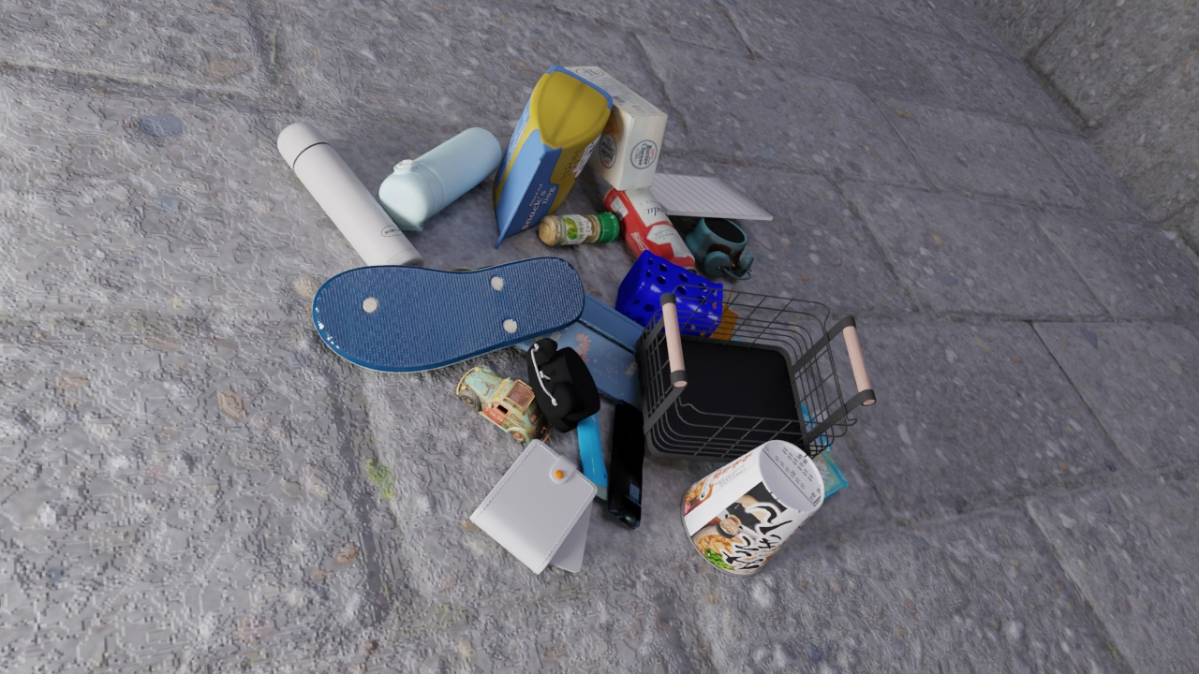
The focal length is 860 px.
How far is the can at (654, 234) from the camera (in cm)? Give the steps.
Edge pixels: (609, 190), (695, 268)
Real size ~ 16.1 cm
Size in the image = sqrt((695 - 609)**2 + (268 - 190)**2) = 116 px
Distance = focal length * real size / size in the image = 860 * 16.1 / 116 = 119.4 cm
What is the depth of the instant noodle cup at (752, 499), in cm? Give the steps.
Edge pixels: (804, 451), (701, 555)
Real size ~ 16.0 cm
Size in the image = sqrt((804 - 701)**2 + (555 - 451)**2) = 146 px
Distance = focal length * real size / size in the image = 860 * 16.0 / 146 = 94.2 cm
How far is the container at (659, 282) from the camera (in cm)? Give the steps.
Edge pixels: (623, 278), (720, 322)
Real size ~ 13.7 cm
Size in the image = sqrt((720 - 623)**2 + (322 - 278)**2) = 107 px
Distance = focal length * real size / size in the image = 860 * 13.7 / 107 = 110.1 cm
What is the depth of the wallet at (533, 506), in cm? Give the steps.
Edge pixels: (486, 496), (578, 571)
Real size ~ 11.9 cm
Size in the image = sqrt((578 - 486)**2 + (571 - 496)**2) = 119 px
Distance = focal length * real size / size in the image = 860 * 11.9 / 119 = 86.0 cm
